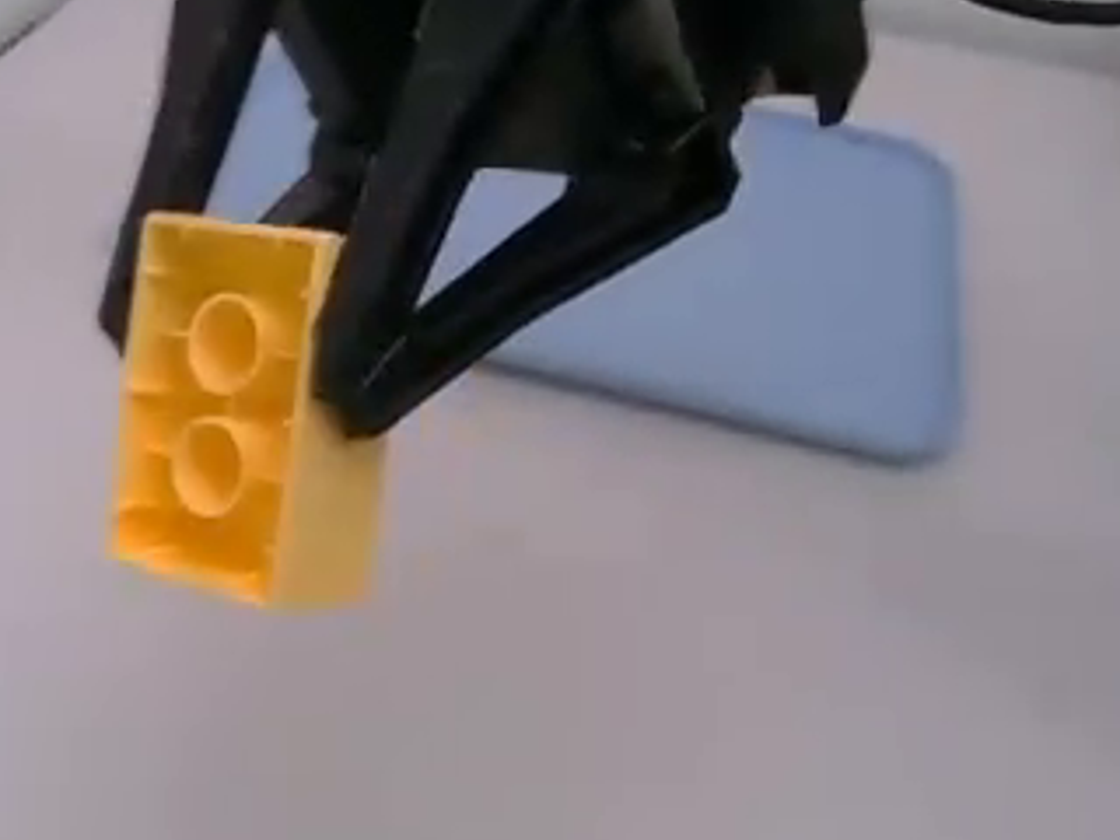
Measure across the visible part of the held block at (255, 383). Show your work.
Real size ≈ 4.7 cm
Endpoints: (236, 600), (270, 227)
Size in pixels = √((270 - 236)² + (600 - 227)²) = 375 px
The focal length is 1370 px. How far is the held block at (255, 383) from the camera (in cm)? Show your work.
Depth = focal length × real size / size in pixels = 1370 × 4.7 / 375 = 17.2 cm
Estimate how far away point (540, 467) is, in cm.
54.1
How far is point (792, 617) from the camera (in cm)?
49.2
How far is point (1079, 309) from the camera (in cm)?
67.0
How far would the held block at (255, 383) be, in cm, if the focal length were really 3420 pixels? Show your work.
Depth = focal length × real size / size in pixels = 3420 × 4.7 / 375 = 42.9 cm
